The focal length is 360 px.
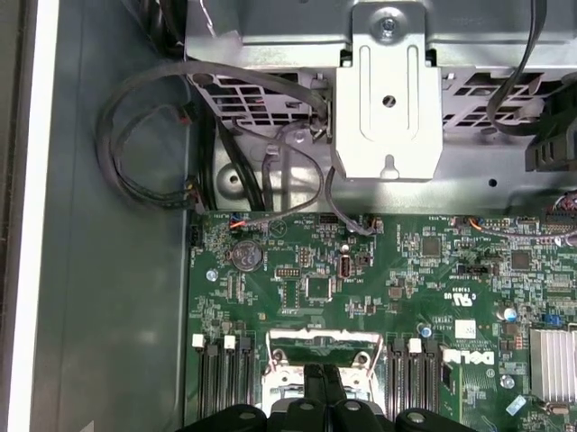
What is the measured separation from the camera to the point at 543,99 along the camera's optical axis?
0.20 metres

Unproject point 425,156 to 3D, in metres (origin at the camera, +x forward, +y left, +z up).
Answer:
(0.160, -0.061, 0.029)

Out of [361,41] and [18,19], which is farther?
[361,41]

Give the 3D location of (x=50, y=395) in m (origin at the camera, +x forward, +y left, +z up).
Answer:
(0.117, 0.080, -0.058)

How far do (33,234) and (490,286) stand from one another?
247 millimetres

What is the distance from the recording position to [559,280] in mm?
230

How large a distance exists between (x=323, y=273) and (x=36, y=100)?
18.0 cm

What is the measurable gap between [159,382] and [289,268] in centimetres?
10.4

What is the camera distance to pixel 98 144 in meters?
0.14

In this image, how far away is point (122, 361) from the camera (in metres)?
0.16

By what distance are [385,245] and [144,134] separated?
0.16 metres

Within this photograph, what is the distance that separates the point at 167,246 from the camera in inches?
8.45

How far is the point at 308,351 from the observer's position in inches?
9.27

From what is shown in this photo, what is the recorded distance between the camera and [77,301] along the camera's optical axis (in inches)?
5.14

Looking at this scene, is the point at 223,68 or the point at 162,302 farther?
the point at 162,302

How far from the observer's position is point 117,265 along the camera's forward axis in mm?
158

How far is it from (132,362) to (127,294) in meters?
0.04

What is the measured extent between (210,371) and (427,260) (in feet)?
0.53

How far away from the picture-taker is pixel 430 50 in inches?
6.58

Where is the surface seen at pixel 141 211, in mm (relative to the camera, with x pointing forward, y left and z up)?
(180, 75, 5)

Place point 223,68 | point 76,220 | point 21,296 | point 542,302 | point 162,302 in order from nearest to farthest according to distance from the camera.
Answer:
point 21,296 < point 76,220 < point 223,68 < point 162,302 < point 542,302

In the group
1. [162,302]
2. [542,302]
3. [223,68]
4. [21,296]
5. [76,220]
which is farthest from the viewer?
[542,302]
